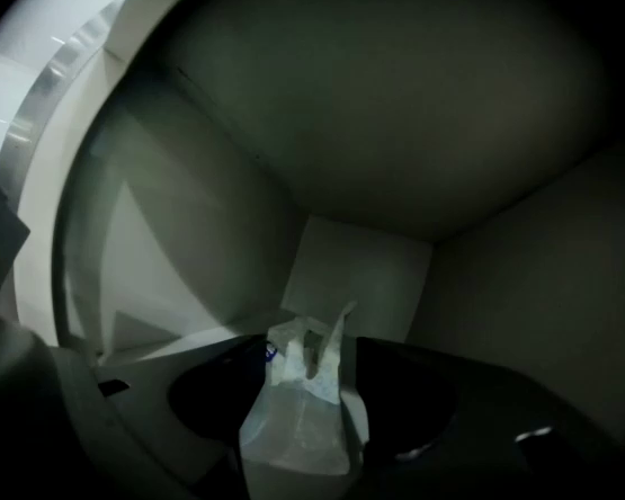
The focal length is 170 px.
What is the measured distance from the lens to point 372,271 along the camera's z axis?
338 mm

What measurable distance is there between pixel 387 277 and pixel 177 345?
35.9 centimetres

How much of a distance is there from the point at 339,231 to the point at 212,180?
26.8 cm

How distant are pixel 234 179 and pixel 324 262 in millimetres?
249

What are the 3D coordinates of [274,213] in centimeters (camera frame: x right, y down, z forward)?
(-6.4, -6.2, 27.8)

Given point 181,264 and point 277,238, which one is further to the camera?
point 277,238

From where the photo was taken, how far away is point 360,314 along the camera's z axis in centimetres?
33.3

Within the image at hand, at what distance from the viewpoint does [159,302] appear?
0.13m

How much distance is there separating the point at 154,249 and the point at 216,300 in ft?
0.36

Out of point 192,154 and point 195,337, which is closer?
point 192,154

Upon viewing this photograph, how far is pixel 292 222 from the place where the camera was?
34.2 centimetres

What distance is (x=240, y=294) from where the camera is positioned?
0.25 meters

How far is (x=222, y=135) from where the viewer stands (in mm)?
147

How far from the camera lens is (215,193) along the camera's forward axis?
0.542ft

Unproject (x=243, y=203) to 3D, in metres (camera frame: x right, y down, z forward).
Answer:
(-0.089, -0.061, 0.209)

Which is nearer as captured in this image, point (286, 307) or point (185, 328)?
point (185, 328)

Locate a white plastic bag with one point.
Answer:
(297, 414)

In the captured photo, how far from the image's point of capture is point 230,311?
0.775 feet
